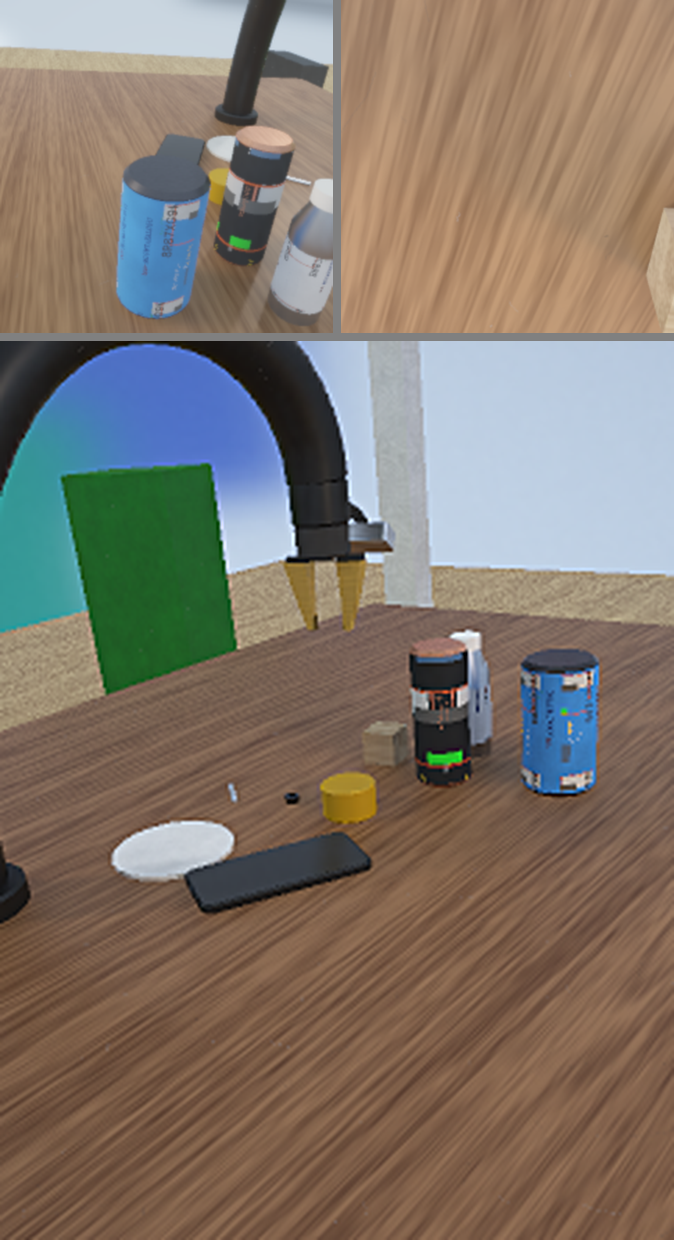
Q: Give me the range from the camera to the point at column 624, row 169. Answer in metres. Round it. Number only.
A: 0.22
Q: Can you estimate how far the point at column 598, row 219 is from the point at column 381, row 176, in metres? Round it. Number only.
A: 0.09
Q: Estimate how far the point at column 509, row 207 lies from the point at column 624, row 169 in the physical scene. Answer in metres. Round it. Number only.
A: 0.05
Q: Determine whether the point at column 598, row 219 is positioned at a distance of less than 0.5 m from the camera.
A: yep
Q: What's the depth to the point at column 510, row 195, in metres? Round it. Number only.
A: 0.23
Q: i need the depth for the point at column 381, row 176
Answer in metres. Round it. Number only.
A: 0.23
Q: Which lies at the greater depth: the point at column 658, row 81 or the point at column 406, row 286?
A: point at column 406, row 286
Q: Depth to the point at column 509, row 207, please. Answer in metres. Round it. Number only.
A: 0.23
